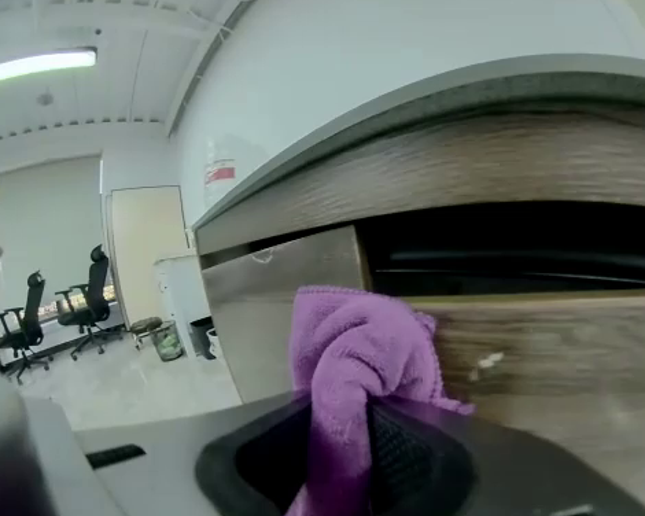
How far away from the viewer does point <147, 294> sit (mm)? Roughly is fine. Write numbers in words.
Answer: Two thousand one hundred ninety millimetres.
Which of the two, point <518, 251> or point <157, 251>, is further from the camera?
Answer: Point <157, 251>.
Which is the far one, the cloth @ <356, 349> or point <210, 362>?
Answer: Point <210, 362>.
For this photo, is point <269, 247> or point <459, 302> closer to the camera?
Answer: Point <459, 302>.
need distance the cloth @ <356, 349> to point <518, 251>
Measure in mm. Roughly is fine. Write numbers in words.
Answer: One hundred eight millimetres.
